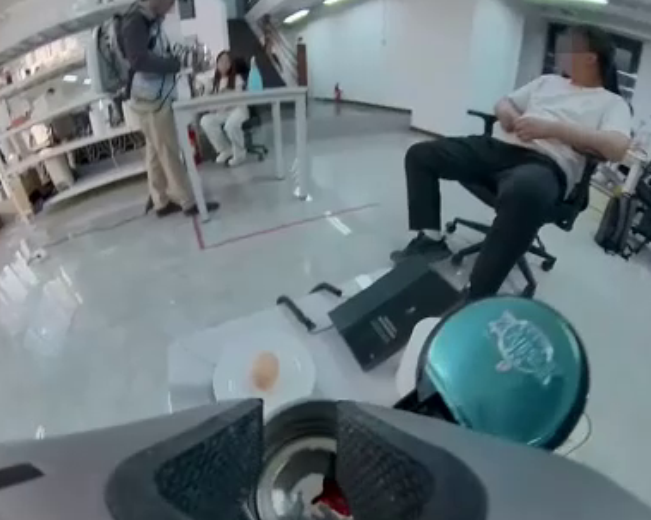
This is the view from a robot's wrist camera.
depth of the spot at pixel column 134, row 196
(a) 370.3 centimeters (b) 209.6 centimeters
b

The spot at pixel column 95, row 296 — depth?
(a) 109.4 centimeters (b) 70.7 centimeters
a

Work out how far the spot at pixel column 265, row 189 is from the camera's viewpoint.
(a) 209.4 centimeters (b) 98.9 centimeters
a

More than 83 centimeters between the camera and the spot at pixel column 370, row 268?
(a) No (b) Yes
b

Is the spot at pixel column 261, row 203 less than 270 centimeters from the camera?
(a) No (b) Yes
b

